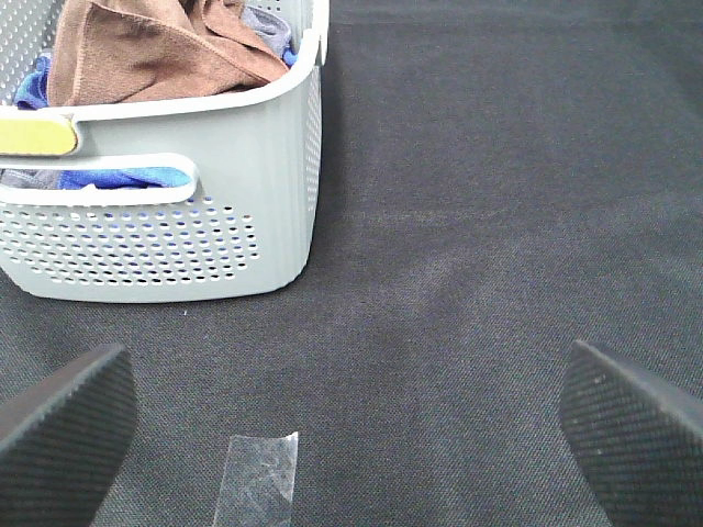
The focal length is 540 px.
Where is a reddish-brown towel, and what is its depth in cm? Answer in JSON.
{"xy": [155, 49], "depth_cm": 44.5}
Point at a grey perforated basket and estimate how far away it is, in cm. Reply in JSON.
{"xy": [199, 243], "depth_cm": 35.8}
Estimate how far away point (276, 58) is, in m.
0.502
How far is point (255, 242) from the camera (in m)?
0.367
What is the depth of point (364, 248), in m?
0.456
